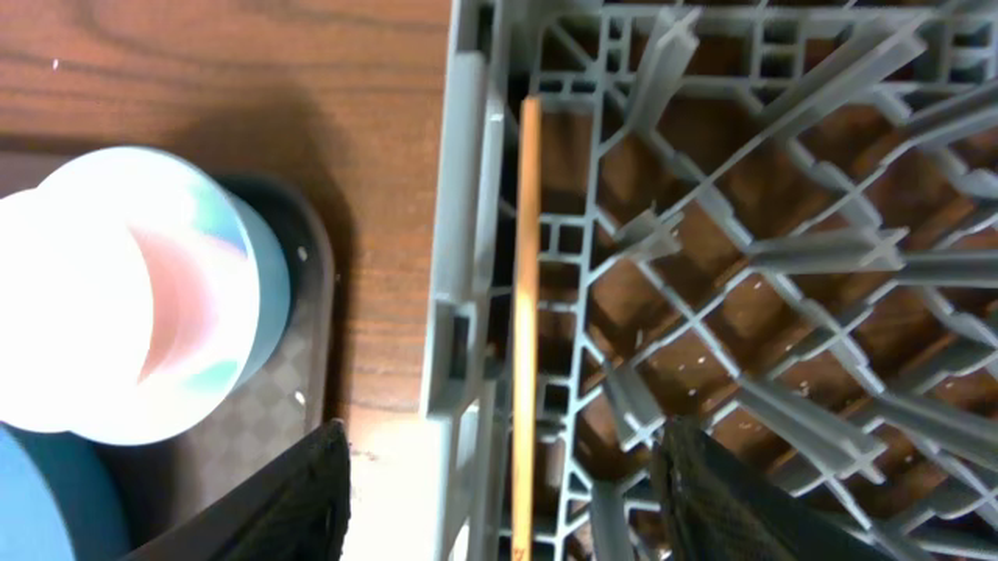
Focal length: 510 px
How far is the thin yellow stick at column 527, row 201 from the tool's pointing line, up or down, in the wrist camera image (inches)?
That's 1.2 inches up, gripper frame.
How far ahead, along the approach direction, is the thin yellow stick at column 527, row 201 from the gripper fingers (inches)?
Something like 2.7 inches.
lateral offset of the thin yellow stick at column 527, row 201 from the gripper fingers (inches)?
Should be 0.4 inches right.
